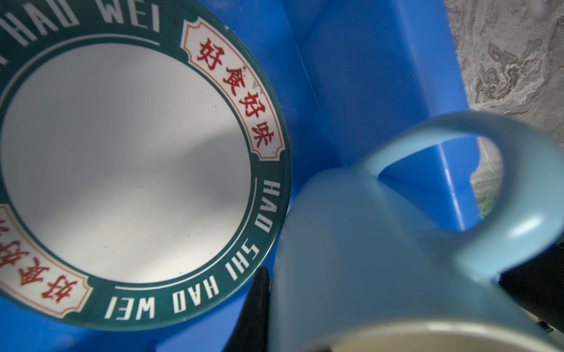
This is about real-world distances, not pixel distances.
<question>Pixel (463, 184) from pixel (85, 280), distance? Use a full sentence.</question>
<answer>The estimated distance from pixel (85, 280) to pixel (463, 184) is 20.2 centimetres.</answer>
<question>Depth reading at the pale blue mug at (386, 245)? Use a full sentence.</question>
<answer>The z-distance from the camera to the pale blue mug at (386, 245) is 6.0 centimetres.</answer>
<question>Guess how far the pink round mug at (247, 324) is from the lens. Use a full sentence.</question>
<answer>This image doesn't seem to have a pink round mug in it.</answer>
